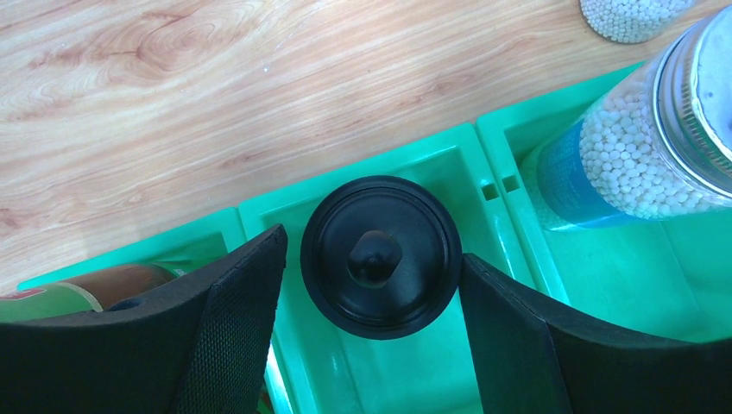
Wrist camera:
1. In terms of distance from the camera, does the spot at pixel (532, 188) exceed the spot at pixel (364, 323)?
yes
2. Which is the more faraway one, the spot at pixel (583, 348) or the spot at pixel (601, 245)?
The spot at pixel (601, 245) is farther.
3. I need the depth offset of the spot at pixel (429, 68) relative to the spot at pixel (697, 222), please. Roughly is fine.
Around 0.05 meters deeper.
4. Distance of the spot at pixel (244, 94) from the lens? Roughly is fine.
About 0.27 meters.
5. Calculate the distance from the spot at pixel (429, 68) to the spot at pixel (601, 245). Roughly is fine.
Roughly 0.16 meters.
